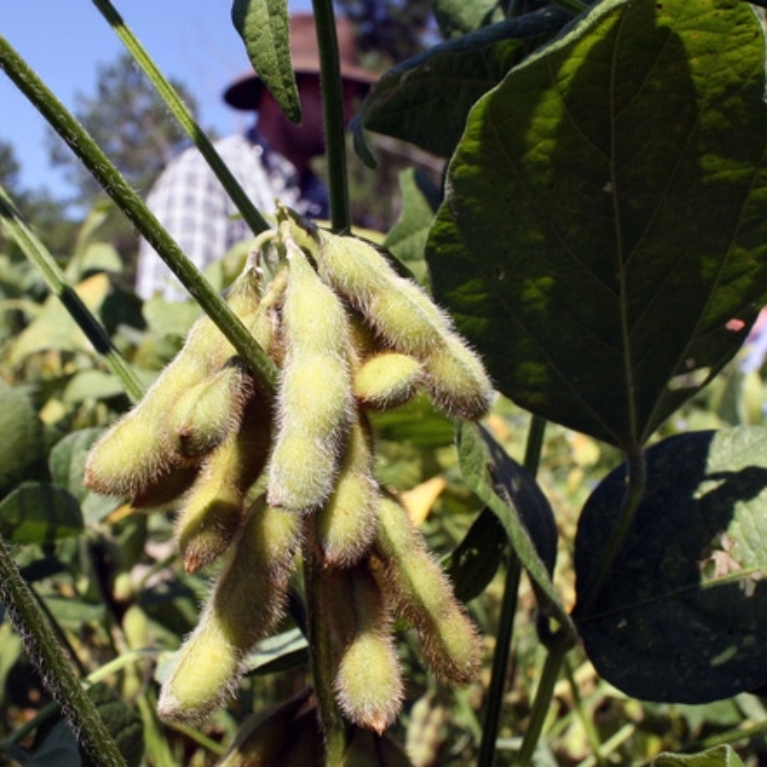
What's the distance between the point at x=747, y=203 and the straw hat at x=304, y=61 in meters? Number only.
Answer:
2.82
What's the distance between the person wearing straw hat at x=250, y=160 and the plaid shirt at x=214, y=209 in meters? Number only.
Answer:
0.12
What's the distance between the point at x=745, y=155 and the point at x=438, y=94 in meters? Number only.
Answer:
0.22
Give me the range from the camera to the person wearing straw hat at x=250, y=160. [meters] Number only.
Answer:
3.14
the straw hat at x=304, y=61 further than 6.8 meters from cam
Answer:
no
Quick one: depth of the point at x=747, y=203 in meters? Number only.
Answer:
1.11
